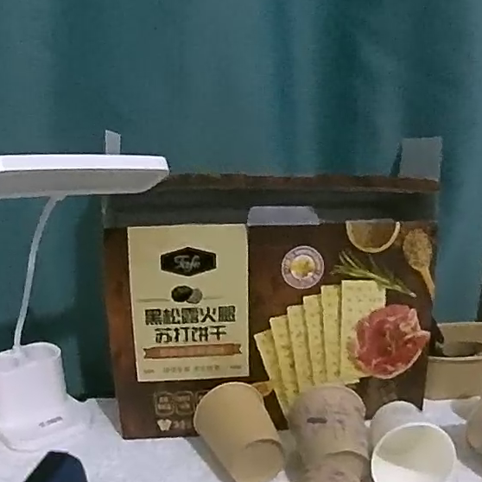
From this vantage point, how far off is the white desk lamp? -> 48.6 cm
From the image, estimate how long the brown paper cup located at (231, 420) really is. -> 9.7 cm
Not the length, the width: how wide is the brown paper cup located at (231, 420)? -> 6.1 cm
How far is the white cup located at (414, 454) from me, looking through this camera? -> 43.3 cm
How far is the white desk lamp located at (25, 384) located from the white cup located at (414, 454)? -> 38.6 cm
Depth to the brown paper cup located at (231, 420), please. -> 45.8 cm
